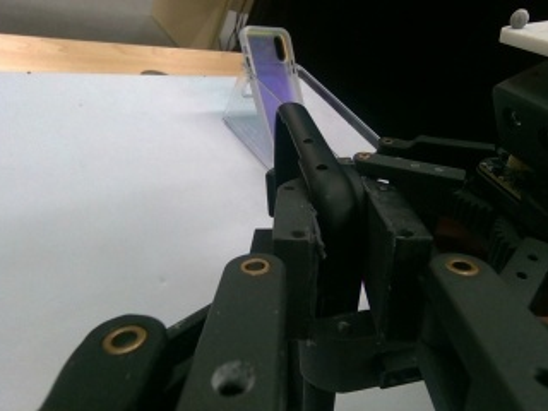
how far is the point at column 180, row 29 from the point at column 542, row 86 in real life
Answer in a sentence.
The vector from the point at column 542, row 86 to the point at column 180, row 29 has a length of 2316 mm.
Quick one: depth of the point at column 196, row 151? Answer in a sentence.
Looking through the camera, the point at column 196, row 151 is about 380 mm away.
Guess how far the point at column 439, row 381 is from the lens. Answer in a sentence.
Measured from the camera, the point at column 439, row 381 is 65 mm away.
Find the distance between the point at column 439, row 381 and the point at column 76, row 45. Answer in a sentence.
The distance of the point at column 439, row 381 from the point at column 76, row 45 is about 529 mm.
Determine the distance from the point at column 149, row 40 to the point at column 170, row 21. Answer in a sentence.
The distance separating the point at column 149, row 40 and the point at column 170, row 21 is roughly 239 mm.
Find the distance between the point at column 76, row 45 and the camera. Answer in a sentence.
The distance between the lens and the point at column 76, row 45 is 462 mm.
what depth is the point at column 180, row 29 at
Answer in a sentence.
The image puts the point at column 180, row 29 at a depth of 2137 mm.
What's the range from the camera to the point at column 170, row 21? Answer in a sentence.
The scene depth at the point at column 170, row 21 is 2189 mm.
